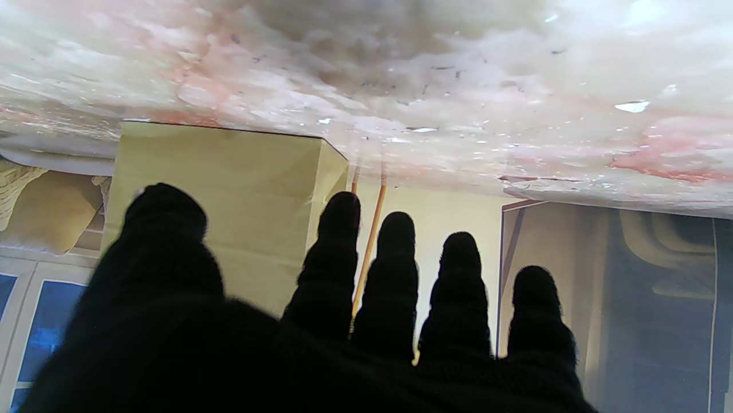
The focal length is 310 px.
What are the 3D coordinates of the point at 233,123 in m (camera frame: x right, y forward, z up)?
(-0.119, 0.275, 0.069)

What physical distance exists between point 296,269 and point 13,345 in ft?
2.69

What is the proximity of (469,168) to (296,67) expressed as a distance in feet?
0.82

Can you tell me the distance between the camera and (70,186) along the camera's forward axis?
745 millimetres

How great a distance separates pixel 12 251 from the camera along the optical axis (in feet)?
2.28

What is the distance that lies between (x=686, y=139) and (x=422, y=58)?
17.7cm

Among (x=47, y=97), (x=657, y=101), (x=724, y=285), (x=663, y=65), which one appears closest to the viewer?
(x=663, y=65)

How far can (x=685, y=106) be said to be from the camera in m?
0.14

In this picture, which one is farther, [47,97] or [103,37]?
[47,97]

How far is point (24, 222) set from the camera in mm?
711

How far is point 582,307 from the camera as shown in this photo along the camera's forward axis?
24.66 inches

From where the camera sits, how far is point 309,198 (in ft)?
0.92

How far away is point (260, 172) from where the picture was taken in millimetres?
289

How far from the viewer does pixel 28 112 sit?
33.0 cm

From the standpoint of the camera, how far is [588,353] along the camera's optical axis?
0.62 metres

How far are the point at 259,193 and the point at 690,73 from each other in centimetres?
28.3

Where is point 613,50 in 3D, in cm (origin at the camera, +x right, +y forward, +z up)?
(8.4, 10.6, 5.2)

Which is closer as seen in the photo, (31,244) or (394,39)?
(394,39)

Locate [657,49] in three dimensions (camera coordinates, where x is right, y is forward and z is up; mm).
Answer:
(95, 101, 51)

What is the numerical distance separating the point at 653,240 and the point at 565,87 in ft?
2.03

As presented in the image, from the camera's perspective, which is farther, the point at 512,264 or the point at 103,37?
the point at 512,264

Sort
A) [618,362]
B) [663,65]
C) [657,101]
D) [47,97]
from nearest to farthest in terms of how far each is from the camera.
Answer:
[663,65]
[657,101]
[47,97]
[618,362]

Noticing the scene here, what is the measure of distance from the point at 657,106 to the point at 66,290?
0.99m
